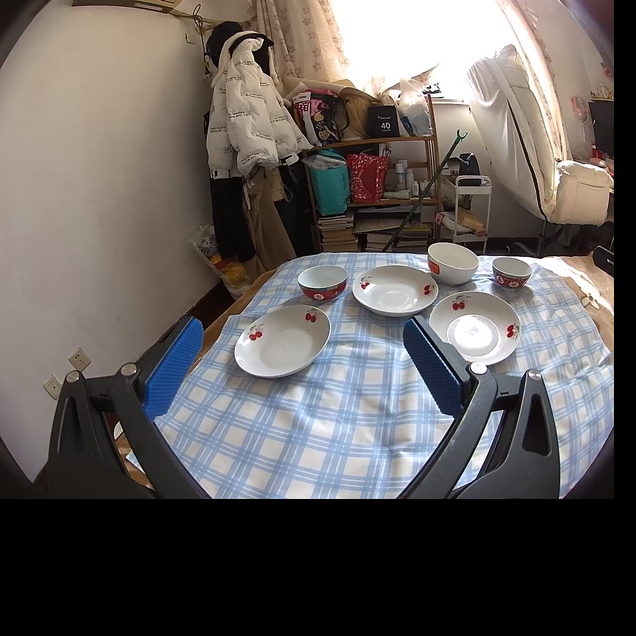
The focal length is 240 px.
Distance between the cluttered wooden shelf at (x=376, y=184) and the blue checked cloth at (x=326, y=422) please It comes to 107.1 cm.
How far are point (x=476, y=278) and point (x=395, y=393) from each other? Around 36.4 cm, point to point.
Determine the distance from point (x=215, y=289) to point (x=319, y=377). Roughly 116.5 cm.
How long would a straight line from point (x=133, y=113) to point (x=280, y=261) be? I'd say 113.1 cm.
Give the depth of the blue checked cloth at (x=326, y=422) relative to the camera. 25.8 cm.
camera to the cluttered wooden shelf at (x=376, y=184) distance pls Approximately 111.0 cm.
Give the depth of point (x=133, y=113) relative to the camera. Roughly 78.1 cm from the viewpoint.
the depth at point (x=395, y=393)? I'd say 27.8 cm.
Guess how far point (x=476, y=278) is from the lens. About 45.7 cm.
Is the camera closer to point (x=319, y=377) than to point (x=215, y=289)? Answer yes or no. Yes
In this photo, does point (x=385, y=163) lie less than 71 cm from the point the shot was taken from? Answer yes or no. No
